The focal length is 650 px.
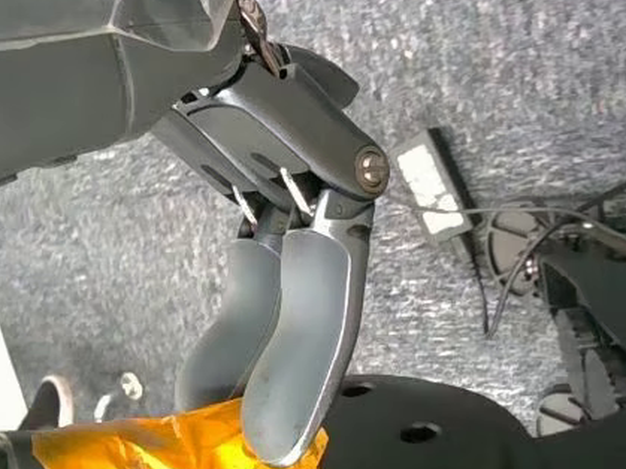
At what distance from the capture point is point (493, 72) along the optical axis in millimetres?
653

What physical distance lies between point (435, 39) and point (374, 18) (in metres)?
0.077

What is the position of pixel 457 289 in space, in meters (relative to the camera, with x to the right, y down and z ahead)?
(0.168, 0.064, 0.739)

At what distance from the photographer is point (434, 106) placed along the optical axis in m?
0.699

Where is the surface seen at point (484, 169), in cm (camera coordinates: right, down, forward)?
(18.3, -6.8, 68.2)

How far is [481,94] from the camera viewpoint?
66.7cm

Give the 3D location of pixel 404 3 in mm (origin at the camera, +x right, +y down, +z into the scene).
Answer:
(97, -244, 693)

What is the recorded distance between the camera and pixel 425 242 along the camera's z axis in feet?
2.449

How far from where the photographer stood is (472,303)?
2.407ft

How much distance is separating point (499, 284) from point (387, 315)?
160 millimetres

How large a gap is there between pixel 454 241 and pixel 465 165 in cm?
8.6

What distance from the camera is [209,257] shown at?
0.984 m

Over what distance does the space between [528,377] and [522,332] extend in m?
0.056

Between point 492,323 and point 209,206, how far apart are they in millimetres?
448

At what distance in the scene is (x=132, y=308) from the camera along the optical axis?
1.123 metres

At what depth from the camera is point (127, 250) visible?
3.574ft

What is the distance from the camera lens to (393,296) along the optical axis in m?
0.793
